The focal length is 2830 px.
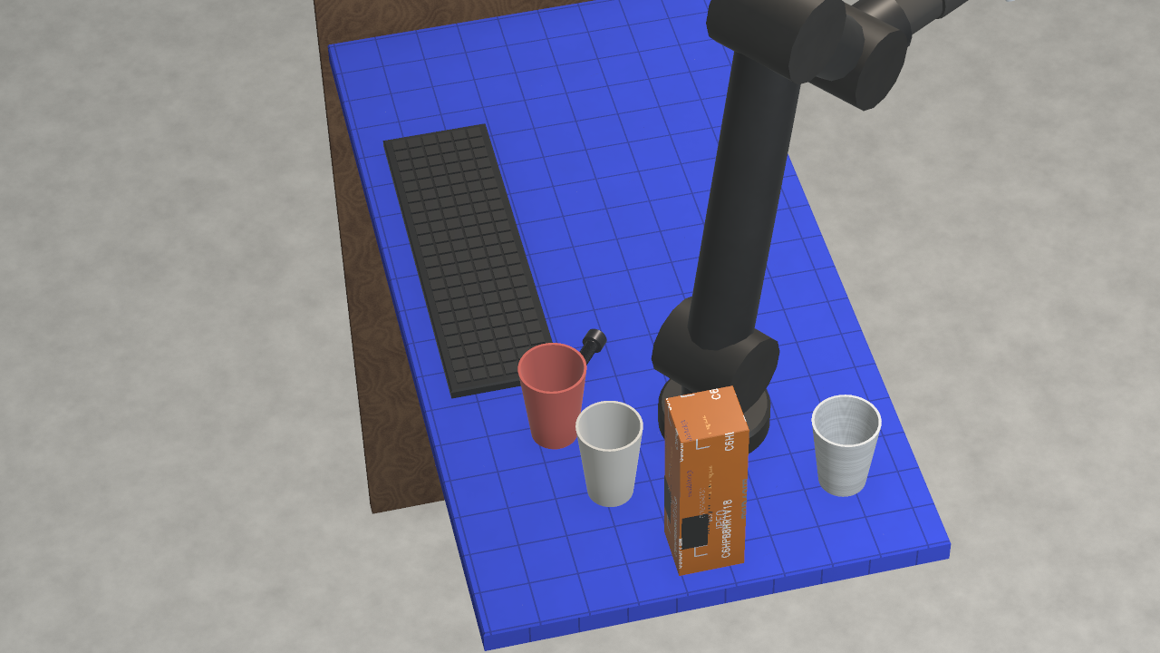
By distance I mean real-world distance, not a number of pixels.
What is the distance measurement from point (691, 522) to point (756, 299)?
9.98 inches

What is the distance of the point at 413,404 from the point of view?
4.195 m

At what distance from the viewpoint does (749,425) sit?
3.155m

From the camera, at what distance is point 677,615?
165.68 inches

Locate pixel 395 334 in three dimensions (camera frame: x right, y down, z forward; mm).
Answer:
(-266, 11, 4079)

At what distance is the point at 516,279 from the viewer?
3343 mm

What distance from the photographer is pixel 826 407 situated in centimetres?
310.2

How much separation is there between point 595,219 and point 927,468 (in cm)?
114.8

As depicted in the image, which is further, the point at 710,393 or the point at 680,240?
the point at 680,240

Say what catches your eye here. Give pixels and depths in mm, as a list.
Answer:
- keyboard (468, 257): 3370 mm

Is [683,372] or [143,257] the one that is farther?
[143,257]

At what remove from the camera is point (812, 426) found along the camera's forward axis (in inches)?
121.06

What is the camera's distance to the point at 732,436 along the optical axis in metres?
2.908

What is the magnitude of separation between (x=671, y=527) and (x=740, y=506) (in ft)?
0.295

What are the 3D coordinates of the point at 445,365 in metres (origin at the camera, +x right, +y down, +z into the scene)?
(-0.155, 0.045, 3.255)

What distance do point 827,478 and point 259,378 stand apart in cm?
164.4

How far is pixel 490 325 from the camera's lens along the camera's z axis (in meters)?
3.297

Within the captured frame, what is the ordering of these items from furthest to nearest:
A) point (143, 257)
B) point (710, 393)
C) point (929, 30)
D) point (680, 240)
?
1. point (929, 30)
2. point (143, 257)
3. point (680, 240)
4. point (710, 393)
